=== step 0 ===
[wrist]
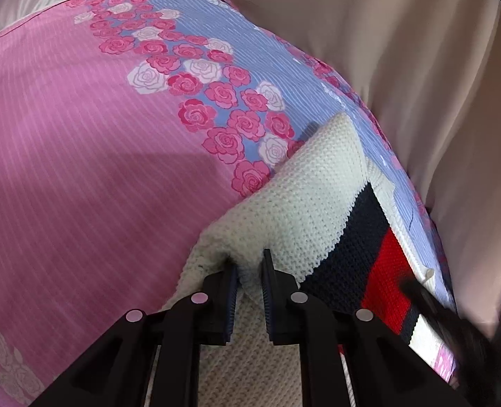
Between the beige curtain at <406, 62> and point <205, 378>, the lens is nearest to point <205, 378>.
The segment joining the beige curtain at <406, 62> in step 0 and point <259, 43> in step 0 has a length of 0.27 m.
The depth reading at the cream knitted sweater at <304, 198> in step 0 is 0.14 m.
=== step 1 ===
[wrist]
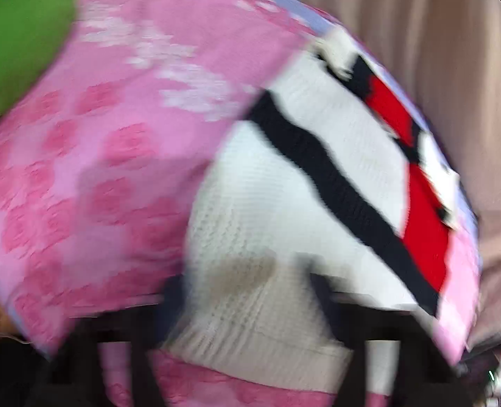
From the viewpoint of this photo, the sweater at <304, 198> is 0.16 m away.
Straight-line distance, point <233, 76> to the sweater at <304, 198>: 0.13 m.
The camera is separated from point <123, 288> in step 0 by 0.09 m.
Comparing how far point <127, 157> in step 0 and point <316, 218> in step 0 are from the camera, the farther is point <316, 218> in step 0.
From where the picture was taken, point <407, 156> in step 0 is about 0.37 m away.
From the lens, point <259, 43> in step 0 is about 0.25 m away.
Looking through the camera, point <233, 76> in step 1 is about 0.17 m away.
